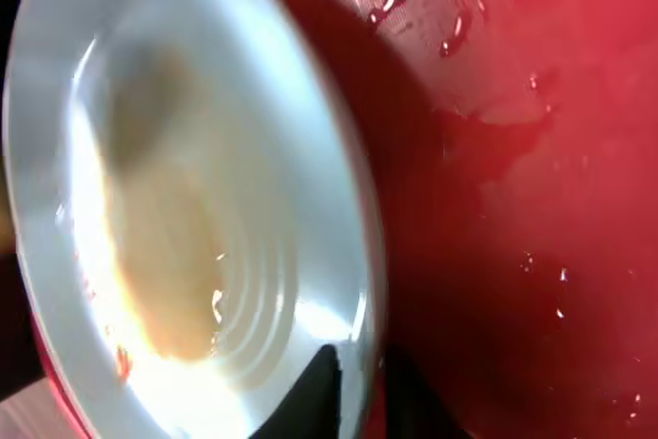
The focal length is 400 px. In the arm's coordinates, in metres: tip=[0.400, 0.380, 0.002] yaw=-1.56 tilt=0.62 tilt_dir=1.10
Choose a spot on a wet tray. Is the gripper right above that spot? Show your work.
Wet tray: pixel (586, 244)
Going straight down, the gripper lands at: (378, 350)
Offset right in the picture ≈ 0.044 m
Offset up in the picture ≈ 0.034 m
Picture right, in the arm's axes = (cos(yaw), sin(yaw)) = (cos(-1.56), sin(-1.56)) = (0.011, -1.000)
Picture up, in the arm's axes = (-sin(yaw), cos(yaw)) = (1.000, 0.011)
Move = offset right × picture right + offset up × picture up = 0.044 × (0.011, -1.000) + 0.034 × (1.000, 0.011) = (0.034, -0.044) m
New position = tip + move = (0.400, 0.380) + (0.034, -0.044) = (0.434, 0.336) m
Length of the move = √(0.034² + (-0.044)²) = 0.056 m
Lined up (within 0.02 m)? 0.056 ≥ 0.02, so no
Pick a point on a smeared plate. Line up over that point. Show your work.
Smeared plate: pixel (185, 244)
Going straight down, the gripper lands at: (378, 350)
Offset right in the picture ≈ -0.079 m
Offset up in the picture ≈ 0.018 m
Picture right, in the arm's axes = (cos(yaw), sin(yaw)) = (cos(-1.56), sin(-1.56)) = (0.011, -1.000)
Picture up, in the arm's axes = (-sin(yaw), cos(yaw)) = (1.000, 0.011)
Move = offset right × picture right + offset up × picture up = -0.079 × (0.011, -1.000) + 0.018 × (1.000, 0.011) = (0.017, 0.079) m
New position = tip + move = (0.400, 0.380) + (0.017, 0.079) = (0.417, 0.459) m
Length of the move = √(0.017² + 0.079²) = 0.081 m
Lined up to begin with (within 0.02 m)? 0.081 ≥ 0.02, so no
